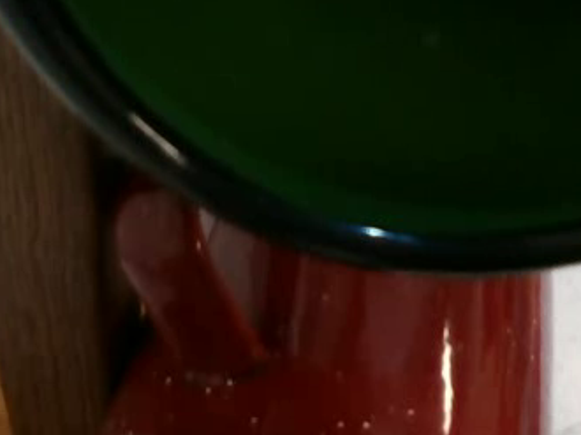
From the viewpoint of this photo, the spot at (157, 115) is 4.1 inches away.
From the viewpoint of this photo, the red mug at (340, 405) is 6.6 inches away.
From the viewpoint of this photo, the spot at (118, 129) is 4.1 inches away.
From the viewpoint of this photo, the spot at (94, 145) is 6.3 inches away.
From the viewpoint of this photo, the spot at (198, 330) is 6.8 inches away.
From the viewpoint of this photo, the spot at (300, 143) is 4.4 inches away.
The camera is separated from the spot at (338, 391) by 6.7 inches.
Between the red mug at (340, 405) and the spot at (94, 145), the distance is 2.2 inches.
